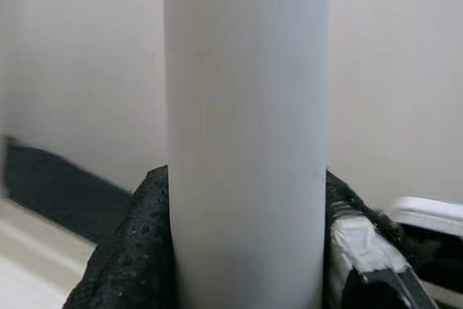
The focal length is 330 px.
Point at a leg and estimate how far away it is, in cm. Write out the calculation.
Location: (245, 152)
Opposite edges: (169, 143), (326, 143)
Span in pixels = 326 - 169 = 157 px
Real span ≈ 2.9 cm
Distance from the camera = focal length · real span / span in pixels = 330 · 2.9 / 157 = 6.1 cm
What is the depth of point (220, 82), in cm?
5.7
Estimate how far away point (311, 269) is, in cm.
6.2
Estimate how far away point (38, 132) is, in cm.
83.8
